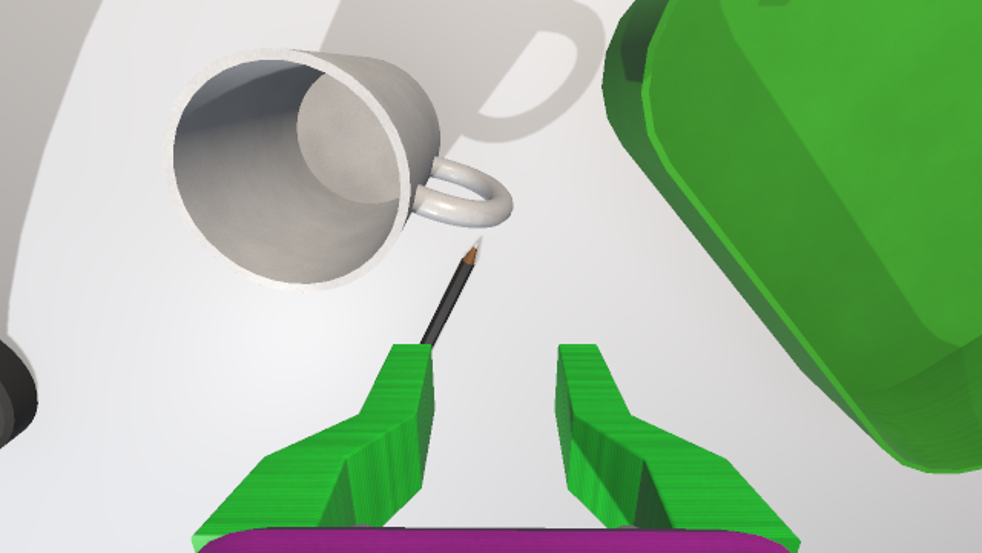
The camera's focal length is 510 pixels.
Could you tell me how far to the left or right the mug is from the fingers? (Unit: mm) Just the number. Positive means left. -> 92
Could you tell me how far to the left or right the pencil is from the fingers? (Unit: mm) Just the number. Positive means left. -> 24
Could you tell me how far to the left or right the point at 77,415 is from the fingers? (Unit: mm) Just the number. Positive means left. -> 258
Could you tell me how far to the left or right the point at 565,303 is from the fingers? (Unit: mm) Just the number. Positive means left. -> -40
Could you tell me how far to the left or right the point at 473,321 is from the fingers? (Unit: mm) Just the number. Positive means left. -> 12
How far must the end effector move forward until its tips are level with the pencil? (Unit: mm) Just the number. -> 144
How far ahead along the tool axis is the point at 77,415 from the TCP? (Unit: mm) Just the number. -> 145
